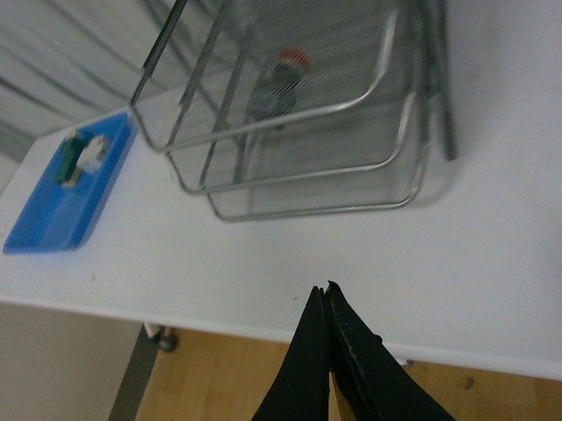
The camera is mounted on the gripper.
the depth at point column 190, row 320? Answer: Around 435 mm
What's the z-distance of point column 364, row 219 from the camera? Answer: Around 373 mm
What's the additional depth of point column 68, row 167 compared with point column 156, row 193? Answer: Around 185 mm
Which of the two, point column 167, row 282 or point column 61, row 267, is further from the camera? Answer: Point column 61, row 267
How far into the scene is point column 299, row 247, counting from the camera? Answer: Around 402 mm
